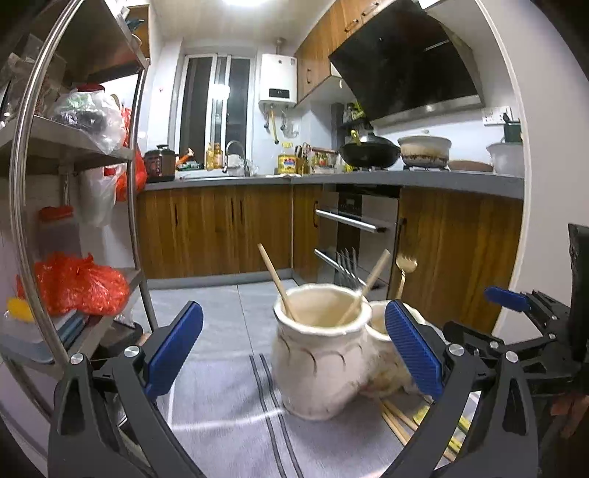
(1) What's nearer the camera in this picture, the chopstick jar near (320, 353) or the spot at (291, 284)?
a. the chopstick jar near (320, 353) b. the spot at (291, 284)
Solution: a. the chopstick jar near (320, 353)
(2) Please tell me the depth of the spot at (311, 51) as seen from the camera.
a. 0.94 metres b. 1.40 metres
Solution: b. 1.40 metres
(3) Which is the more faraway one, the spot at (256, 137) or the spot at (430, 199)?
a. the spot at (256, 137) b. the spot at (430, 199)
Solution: a. the spot at (256, 137)
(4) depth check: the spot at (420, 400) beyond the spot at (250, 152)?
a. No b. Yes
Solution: a. No
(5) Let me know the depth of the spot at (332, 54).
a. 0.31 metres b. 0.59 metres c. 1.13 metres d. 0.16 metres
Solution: c. 1.13 metres
